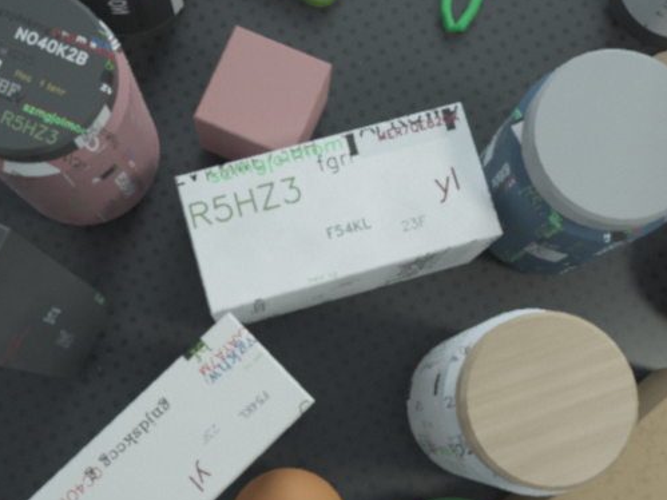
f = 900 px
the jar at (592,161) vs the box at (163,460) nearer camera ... The box.
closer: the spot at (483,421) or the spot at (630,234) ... The spot at (483,421).
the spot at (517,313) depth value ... 35.6 cm.
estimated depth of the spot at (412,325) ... 46.1 cm.
